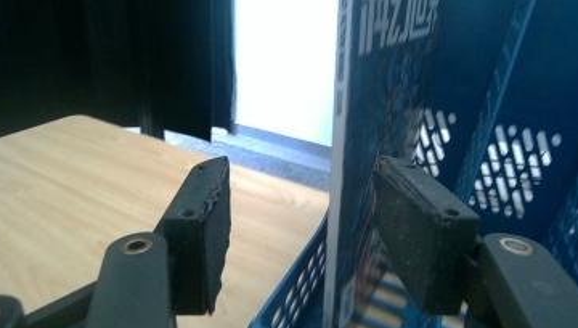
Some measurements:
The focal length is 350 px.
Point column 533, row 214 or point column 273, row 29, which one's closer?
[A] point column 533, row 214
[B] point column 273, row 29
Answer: [A]
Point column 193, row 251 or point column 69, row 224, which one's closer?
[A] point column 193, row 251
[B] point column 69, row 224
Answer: [A]
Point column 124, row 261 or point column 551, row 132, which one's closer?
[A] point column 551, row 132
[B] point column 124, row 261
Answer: [B]
